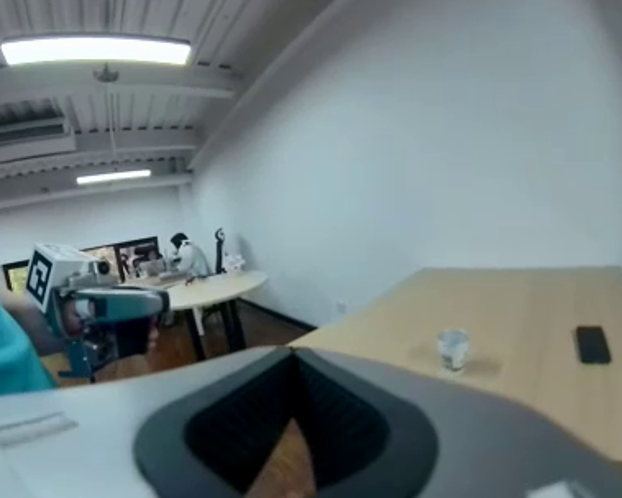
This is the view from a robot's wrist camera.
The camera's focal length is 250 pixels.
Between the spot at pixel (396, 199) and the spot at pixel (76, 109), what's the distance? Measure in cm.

400.7 cm

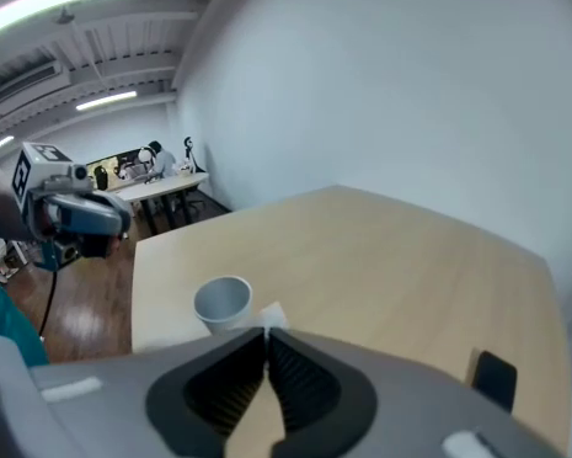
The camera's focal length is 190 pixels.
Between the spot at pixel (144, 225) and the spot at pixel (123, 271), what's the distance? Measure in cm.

153.3 cm

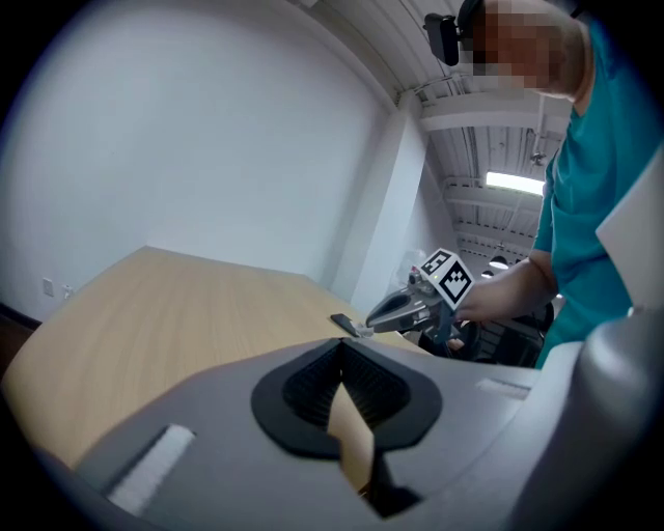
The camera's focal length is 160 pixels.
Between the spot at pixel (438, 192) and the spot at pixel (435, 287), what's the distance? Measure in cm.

286.1 cm

